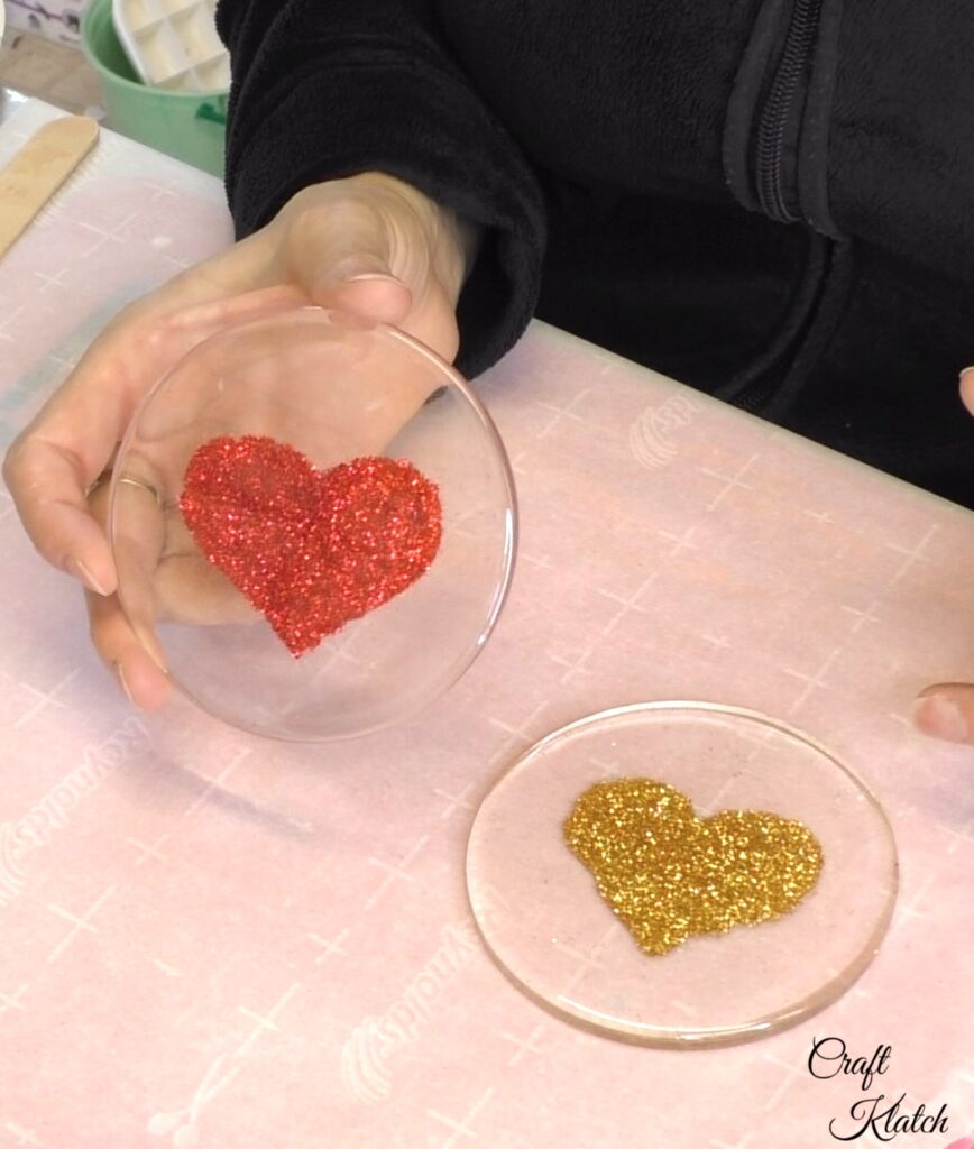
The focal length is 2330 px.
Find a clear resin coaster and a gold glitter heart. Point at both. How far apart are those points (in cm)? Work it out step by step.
Clear resin coaster: at (680, 874), depth ~ 52.8 cm
Gold glitter heart: at (687, 861), depth ~ 53.0 cm
Offset in the image plane ~ 0.3 cm
Depth offset = 53.0 - 52.8 = 0.2 cm
Straight-line distance = sqrt(offset in the image plane**2 + depth offset**2) = sqrt(0.3**2 + 0.2**2) = 0.4 cm
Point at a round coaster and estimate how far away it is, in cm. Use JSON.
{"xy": [312, 524], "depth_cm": 54.5}
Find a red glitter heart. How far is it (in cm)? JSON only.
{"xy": [310, 532], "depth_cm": 54.5}
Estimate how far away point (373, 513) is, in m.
0.55
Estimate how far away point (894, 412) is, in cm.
67.9
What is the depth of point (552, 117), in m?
0.64
